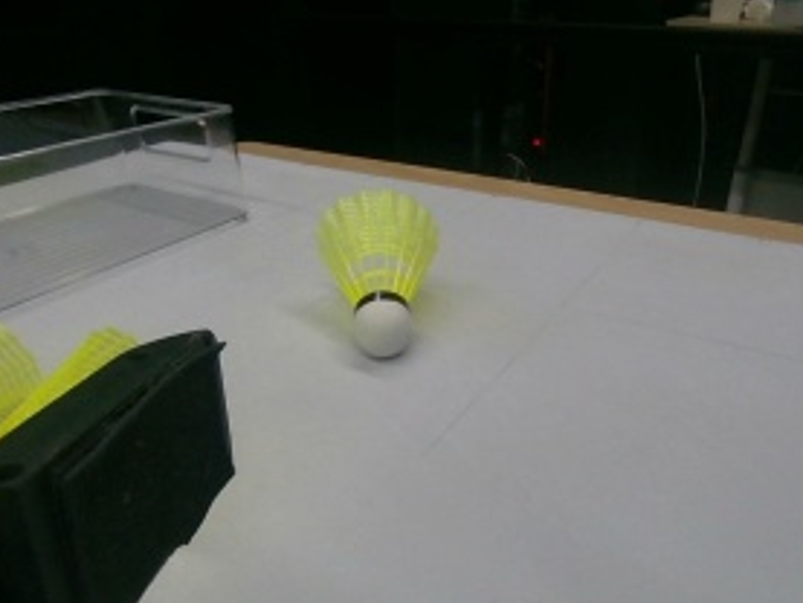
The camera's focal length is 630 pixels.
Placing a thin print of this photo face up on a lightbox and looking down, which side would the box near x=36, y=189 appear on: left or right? left
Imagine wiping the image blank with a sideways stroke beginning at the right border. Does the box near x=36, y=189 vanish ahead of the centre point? no
